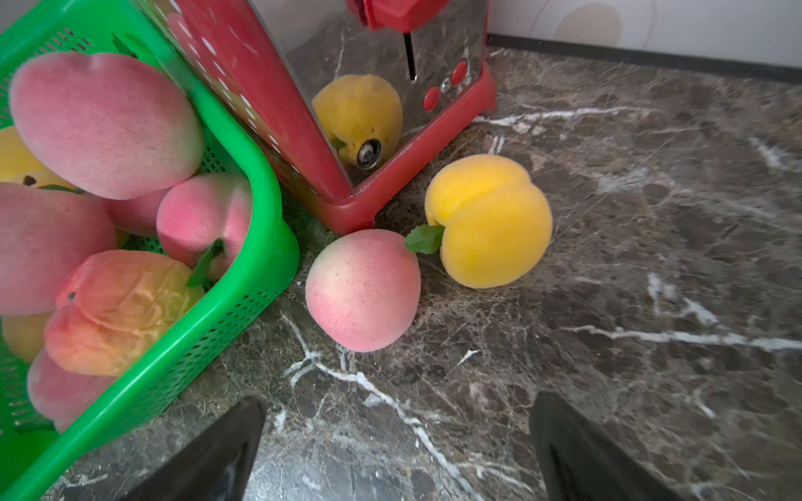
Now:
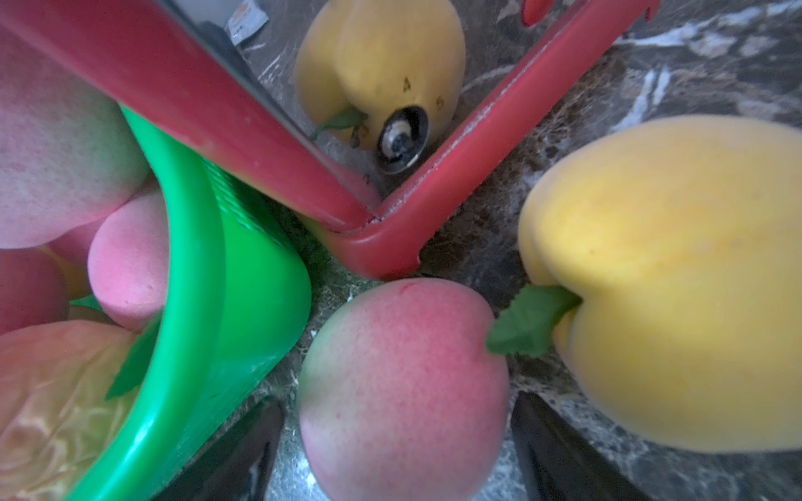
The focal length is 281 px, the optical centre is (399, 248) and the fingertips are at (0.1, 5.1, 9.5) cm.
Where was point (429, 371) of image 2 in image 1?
[380, 255]
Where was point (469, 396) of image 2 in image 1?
[398, 267]
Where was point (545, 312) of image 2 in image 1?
[431, 233]
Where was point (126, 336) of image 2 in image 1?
[182, 263]
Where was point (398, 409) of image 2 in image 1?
[366, 267]
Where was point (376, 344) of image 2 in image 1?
[355, 246]
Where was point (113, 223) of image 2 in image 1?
[183, 188]
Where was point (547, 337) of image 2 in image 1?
[432, 246]
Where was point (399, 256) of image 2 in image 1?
[363, 216]
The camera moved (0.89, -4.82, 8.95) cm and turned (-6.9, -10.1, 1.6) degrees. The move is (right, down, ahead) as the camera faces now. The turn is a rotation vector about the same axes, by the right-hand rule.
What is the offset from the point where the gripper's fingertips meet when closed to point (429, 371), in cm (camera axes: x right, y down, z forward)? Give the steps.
Match in image 1: (380, 255)
Lens distortion: small
With the camera's turn undone = (380, 255) rotated by (6.9, 10.1, -1.6) degrees = (429, 221)
Shift in y = 221 − 371 = -150 px
Pixels from centre = 221 − 248 = -27 px
Depth = (focal length × move down − pixels from centre × move ahead) / shift = (281 × (-4.82) − (-27) × 8.95) / (-150) = (-1354.42 − (-241.65)) / (-150) = -1112.77 / (-150) = 7.4 cm
Right of the camera ≈ 0.8 cm
Down from the camera ≈ 3.0 cm
Offset = (right, down, depth) − fingertips = (0.8, 3.0, 7.4) − (0.1, 5.1, 9.5) = (0.7, -2.1, -2.1) cm
Is that point where the fingertips would close? no
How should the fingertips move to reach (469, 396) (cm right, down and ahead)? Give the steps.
Match in image 1: (398, 267)
Lens distortion: small
With the camera's turn undone = (398, 267) rotated by (6.9, 10.1, -1.6) degrees = (448, 232)
Shift in y = 232 − 396 = -164 px
Pixels from centre = 232 − 248 = -16 px
Depth = (focal length × move down − pixels from centre × move ahead) / shift = (281 × (-4.82) − (-16) × 8.95) / (-164) = (-1354.42 − (-143.2)) / (-164) = -1211.22 / (-164) = 7.4 cm
Right of the camera ≈ 1.8 cm
Down from the camera ≈ 3.6 cm
Offset = (right, down, depth) − fingertips = (1.8, 3.6, 7.4) − (0.1, 5.1, 9.5) = (1.7, -1.5, -2.1) cm
Is that point where the fingertips would close? no
